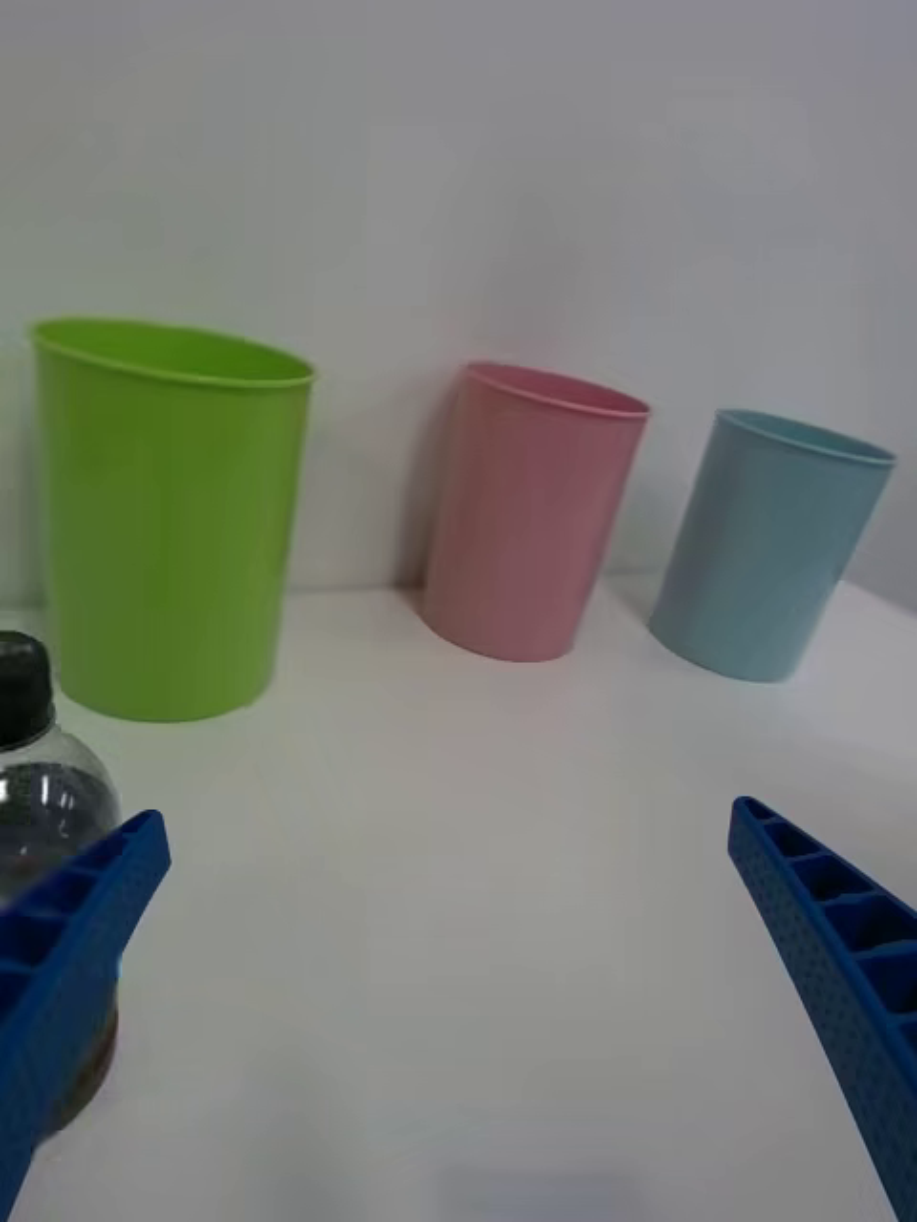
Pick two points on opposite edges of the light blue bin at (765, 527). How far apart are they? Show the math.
Physical span ≈ 14.7 cm
Edges: (682, 521), (842, 573)
Apparent span = sqrt((842 - 682)^2 + (573 - 521)^2) = 168 px
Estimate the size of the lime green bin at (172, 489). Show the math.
Physical span ≈ 26.2 cm
Edges: (125, 717), (177, 327)
Apparent span = sqrt((177 - 125)^2 + (717 - 327)^2) = 393 px
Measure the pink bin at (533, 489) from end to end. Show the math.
Physical span ≈ 26.2 cm
Edges: (475, 649), (561, 376)
Apparent span = sqrt((561 - 475)^2 + (649 - 376)^2) = 286 px
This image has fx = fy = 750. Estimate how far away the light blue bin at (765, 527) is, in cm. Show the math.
Depth = focal length * physical span / apparent span = 750 * 14.7 / 168 = 65.6 cm
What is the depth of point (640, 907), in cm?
40.3
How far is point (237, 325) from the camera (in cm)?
55.3
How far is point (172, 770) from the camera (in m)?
0.44
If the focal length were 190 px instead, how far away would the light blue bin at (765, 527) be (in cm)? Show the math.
Depth = focal length * physical span / apparent span = 190 * 14.7 / 168 = 16.6 cm
